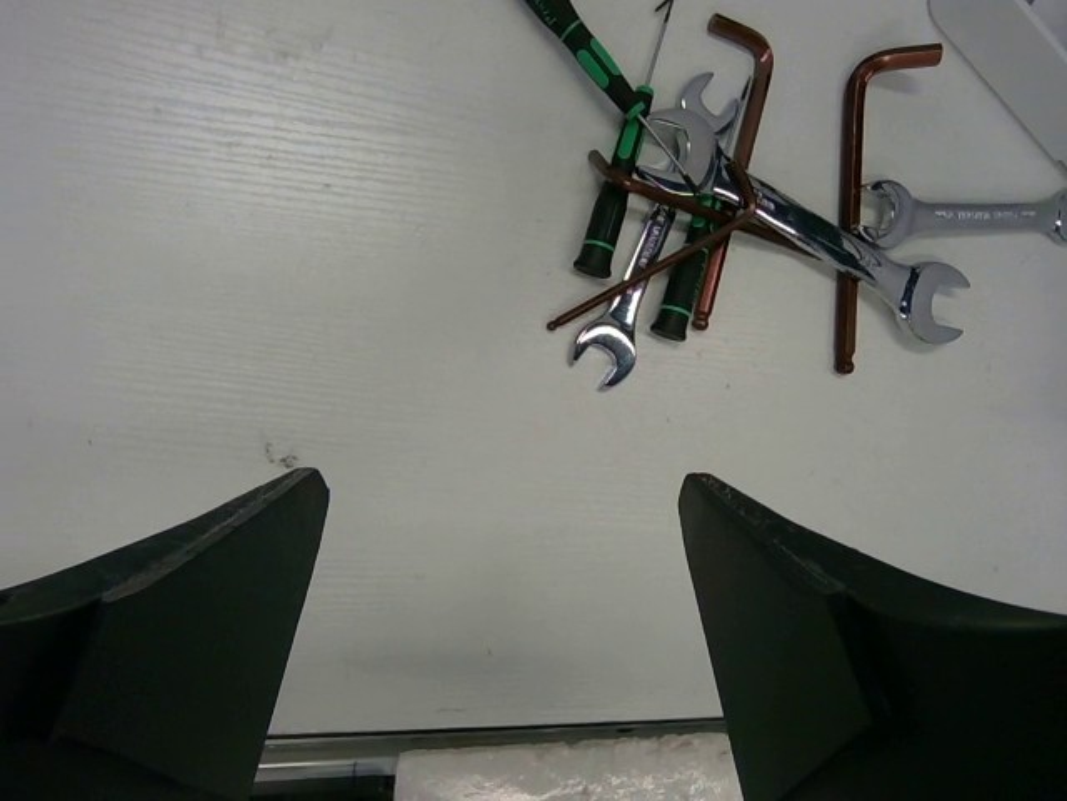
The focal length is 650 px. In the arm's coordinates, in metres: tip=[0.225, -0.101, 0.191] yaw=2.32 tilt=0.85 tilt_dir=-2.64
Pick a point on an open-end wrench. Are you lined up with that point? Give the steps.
Open-end wrench: pixel (906, 216)
Where the gripper would land, going straight down: (421, 421)
Gap right in the image ≈ 0.270 m
Gap up in the image ≈ 0.113 m
Image right, in the arm's axes = (cos(yaw), sin(yaw)) = (cos(2.32), sin(2.32)) = (-0.681, 0.732)
Image up, in the arm's axes = (-sin(yaw), cos(yaw)) = (-0.732, -0.681)
Move = gap right × image right + gap up × image up = 0.270 × (-0.681, 0.732) + 0.113 × (-0.732, -0.681) = (-0.267, 0.121) m
Goal = tip + move = (0.225, -0.101) + (-0.267, 0.121) = (-0.042, 0.020) m
Length of the move = √((-0.267)² + 0.121²) = 0.293 m
Lined up (within 0.02 m)? 0.293 ≥ 0.02, so no
